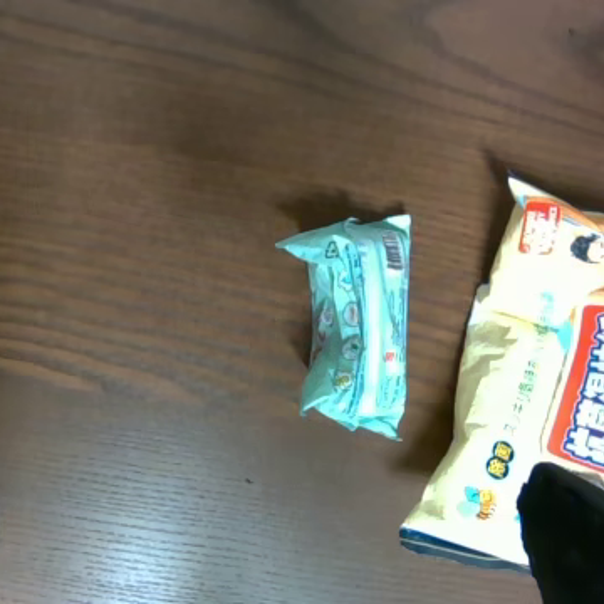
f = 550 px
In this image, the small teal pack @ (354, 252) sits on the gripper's right.
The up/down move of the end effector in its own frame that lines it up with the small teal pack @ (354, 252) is 3 cm down.
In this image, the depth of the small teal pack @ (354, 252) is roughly 28 cm.
